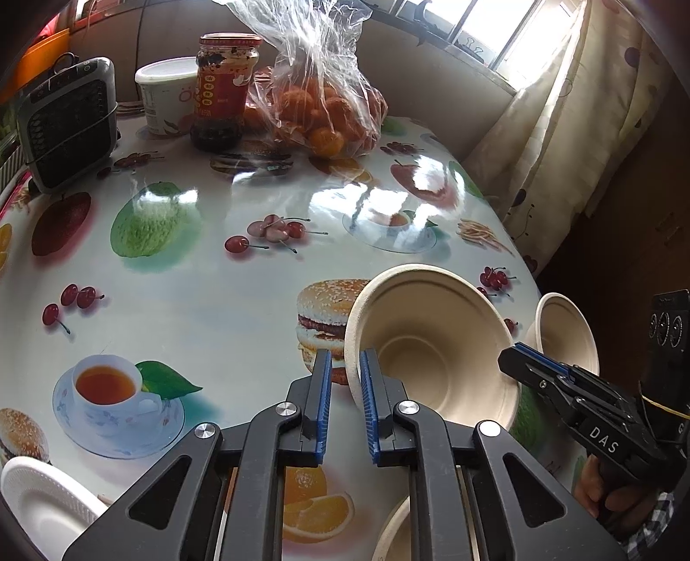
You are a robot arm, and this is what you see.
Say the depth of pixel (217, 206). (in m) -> 0.206 m
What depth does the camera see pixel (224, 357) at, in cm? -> 14.9 cm
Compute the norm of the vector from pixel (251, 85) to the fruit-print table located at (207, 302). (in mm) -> 297 mm
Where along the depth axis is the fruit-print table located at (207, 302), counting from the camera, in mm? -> 163 mm
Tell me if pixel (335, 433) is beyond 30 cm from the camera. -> no
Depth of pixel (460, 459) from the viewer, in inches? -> 2.4 in
